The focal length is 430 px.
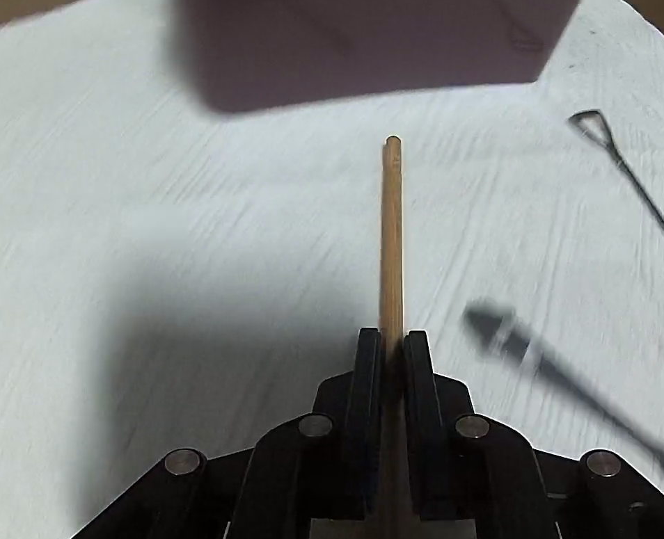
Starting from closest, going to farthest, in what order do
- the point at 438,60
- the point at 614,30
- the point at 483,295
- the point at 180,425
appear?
the point at 180,425, the point at 483,295, the point at 438,60, the point at 614,30

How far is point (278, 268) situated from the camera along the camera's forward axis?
143 mm

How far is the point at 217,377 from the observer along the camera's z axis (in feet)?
0.415

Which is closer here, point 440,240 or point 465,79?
point 440,240

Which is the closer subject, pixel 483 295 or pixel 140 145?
pixel 483 295

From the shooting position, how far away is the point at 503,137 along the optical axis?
0.174 m

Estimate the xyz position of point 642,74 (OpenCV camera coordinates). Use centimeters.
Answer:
(20.6, -12.9, 20.9)

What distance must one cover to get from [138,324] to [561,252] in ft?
0.513

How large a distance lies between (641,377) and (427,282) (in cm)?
9.3

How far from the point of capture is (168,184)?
0.156m

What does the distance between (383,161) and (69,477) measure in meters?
0.164

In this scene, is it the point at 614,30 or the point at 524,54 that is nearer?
the point at 524,54

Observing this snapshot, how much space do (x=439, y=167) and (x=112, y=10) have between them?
229 millimetres

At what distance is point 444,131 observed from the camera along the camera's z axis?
17.3 cm

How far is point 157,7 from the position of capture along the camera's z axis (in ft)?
0.693

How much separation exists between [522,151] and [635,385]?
0.365ft

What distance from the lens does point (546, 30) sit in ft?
0.513

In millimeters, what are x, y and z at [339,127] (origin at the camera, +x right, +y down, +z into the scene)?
(2, -59, 171)

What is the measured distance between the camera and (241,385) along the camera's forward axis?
126 mm

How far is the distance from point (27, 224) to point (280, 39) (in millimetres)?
126

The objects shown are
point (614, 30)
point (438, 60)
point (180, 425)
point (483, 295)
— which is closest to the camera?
point (180, 425)

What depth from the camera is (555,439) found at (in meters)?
0.119

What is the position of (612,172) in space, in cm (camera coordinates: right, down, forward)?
(13.4, -4.5, 16.9)
